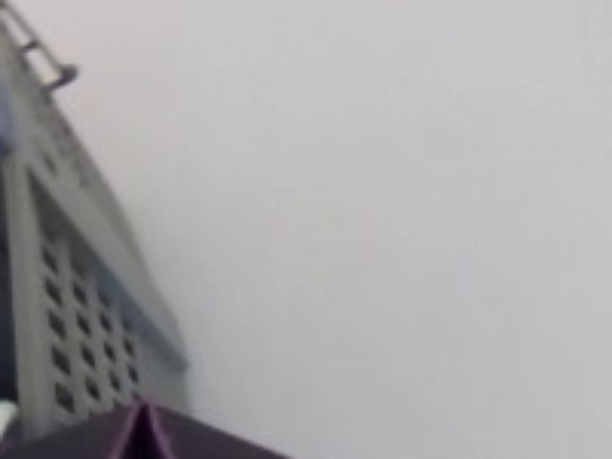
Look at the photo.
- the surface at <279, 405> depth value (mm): 205
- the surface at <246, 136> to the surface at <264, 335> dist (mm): 79
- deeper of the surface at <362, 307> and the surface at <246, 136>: surface at <246, 136>
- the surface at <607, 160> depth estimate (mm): 229
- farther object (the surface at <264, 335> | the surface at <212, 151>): surface at <212, 151>
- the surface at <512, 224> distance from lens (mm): 223
